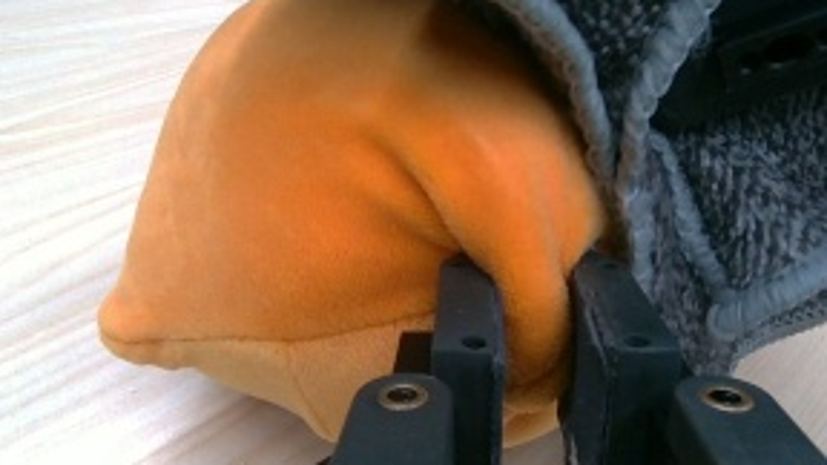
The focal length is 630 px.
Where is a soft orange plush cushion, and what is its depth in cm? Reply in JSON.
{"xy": [340, 196], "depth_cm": 9.4}
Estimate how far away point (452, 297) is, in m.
0.09
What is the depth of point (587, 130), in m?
0.10
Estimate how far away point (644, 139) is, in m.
0.10
